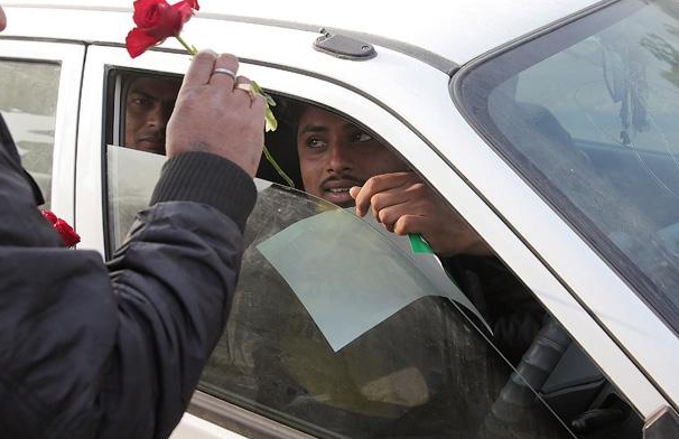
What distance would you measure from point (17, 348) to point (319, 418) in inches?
27.4

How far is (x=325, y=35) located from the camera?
1483 millimetres

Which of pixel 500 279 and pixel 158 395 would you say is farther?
pixel 500 279

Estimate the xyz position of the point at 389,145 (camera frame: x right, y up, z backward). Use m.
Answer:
(0.07, 0.11, -1.34)

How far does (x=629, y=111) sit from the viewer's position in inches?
64.9

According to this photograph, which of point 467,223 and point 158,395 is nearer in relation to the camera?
point 158,395

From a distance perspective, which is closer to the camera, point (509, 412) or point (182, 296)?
point (182, 296)

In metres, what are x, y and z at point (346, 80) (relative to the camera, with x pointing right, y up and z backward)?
(0.01, 0.22, -1.40)

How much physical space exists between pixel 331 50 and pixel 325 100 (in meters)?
0.09

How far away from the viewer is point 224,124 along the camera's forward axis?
117 cm

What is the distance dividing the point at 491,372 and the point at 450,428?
0.35 feet

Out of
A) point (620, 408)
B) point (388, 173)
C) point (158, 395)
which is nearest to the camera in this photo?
point (158, 395)

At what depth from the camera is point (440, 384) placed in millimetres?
1404

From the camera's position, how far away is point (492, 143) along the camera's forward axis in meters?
1.29

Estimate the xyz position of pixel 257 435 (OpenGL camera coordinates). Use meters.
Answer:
(-0.13, -0.35, -1.49)

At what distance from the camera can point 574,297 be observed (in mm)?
1174

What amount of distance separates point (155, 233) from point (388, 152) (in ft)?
1.84

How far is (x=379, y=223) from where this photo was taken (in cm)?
155

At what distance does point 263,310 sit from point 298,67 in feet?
1.37

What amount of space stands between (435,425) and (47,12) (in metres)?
1.18

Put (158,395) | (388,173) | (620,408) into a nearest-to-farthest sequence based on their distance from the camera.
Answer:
(158,395) → (620,408) → (388,173)

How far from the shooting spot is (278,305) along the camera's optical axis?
5.04 feet

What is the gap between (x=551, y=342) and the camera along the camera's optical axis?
138 cm
